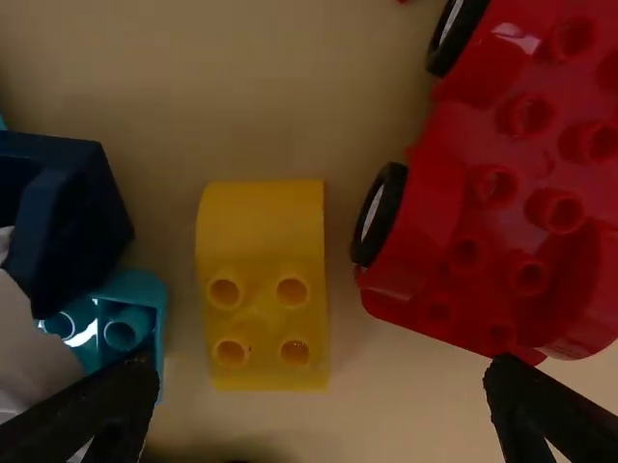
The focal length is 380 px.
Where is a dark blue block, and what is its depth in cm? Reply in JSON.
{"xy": [61, 200], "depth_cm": 7.8}
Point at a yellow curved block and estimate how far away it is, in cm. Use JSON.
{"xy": [261, 229], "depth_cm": 9.2}
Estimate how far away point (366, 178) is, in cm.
10.7
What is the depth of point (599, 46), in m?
0.07
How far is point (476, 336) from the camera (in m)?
0.10
